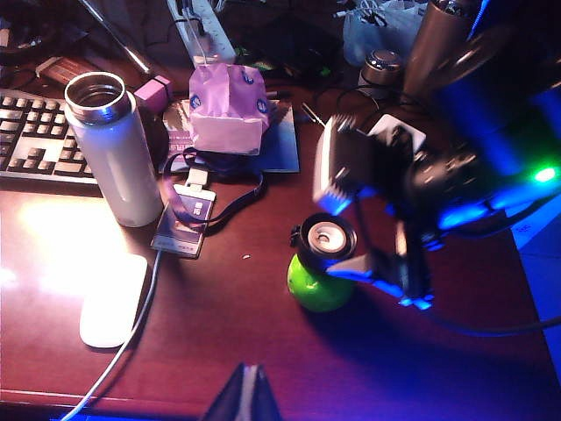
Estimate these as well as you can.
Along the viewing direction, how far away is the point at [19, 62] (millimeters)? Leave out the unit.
658
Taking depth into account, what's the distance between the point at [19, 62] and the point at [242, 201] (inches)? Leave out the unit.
17.8
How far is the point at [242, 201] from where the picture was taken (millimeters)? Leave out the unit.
566
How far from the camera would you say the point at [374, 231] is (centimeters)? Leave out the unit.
56.3
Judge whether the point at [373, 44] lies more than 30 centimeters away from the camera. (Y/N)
Y
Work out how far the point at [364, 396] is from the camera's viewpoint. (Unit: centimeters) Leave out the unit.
43.8
